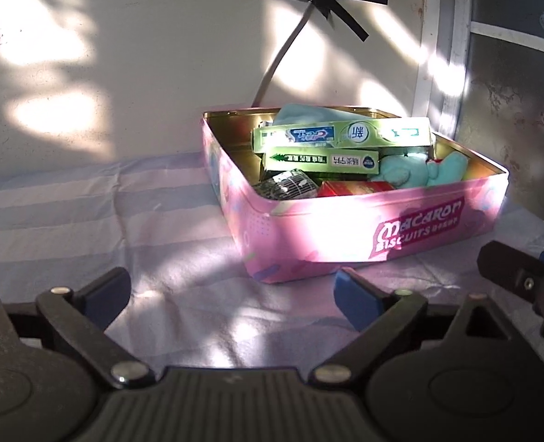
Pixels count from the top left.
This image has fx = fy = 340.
**Question:** Need the closer of the spot at pixel column 215, row 338 and the spot at pixel column 477, row 91 to the camera.
**Answer:** spot at pixel column 215, row 338

**Question:** How far from the camera would you say the spot at pixel column 18, row 344 is? (in inches)
**Answer:** 2.2

**Question:** If you measured straight from the spot at pixel column 403, row 218 to the spot at pixel column 176, row 318 with a ruler, what would you get? (in inches)
**Answer:** 7.8

**Question:** Which one is closer to the lens, the spot at pixel column 25, row 112 or the spot at pixel column 176, row 318, in this image?
**Answer:** spot at pixel column 176, row 318

**Question:** Which object, the spot at pixel column 515, row 80 or the spot at pixel column 403, row 218, has more distance to the camera?
**Answer:** spot at pixel column 515, row 80

